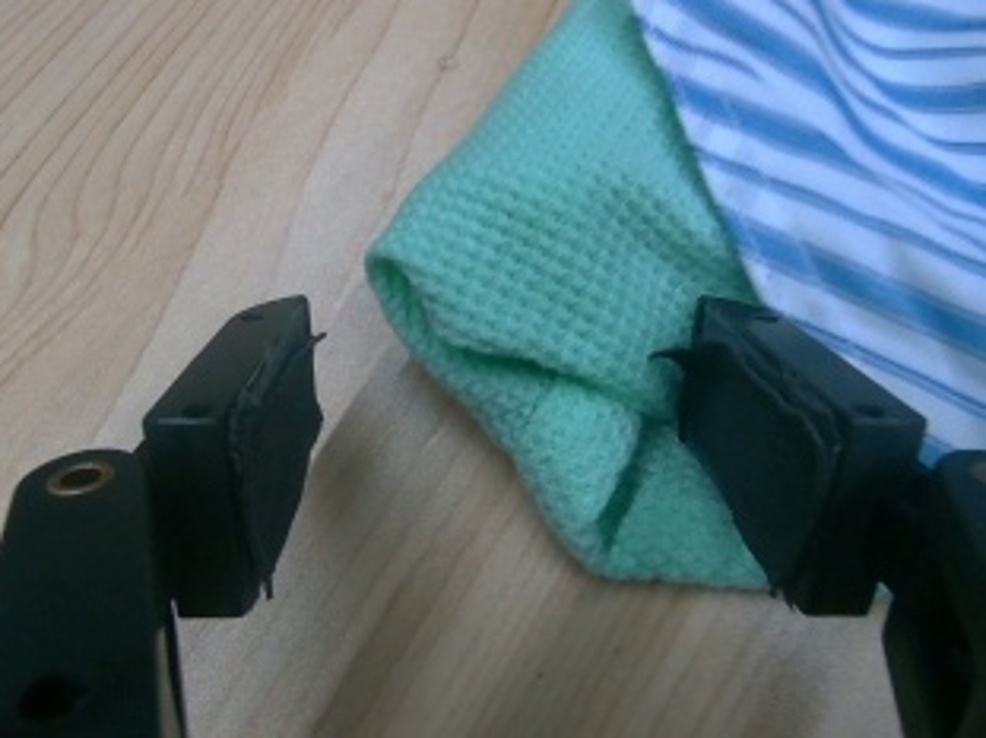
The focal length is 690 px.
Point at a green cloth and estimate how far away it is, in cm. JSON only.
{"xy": [553, 251], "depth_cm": 8.5}
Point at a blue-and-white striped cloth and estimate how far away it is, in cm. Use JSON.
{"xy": [905, 106], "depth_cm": 12.7}
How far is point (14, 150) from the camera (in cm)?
13.8
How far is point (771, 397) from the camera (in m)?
0.071
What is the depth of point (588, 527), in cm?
9.1
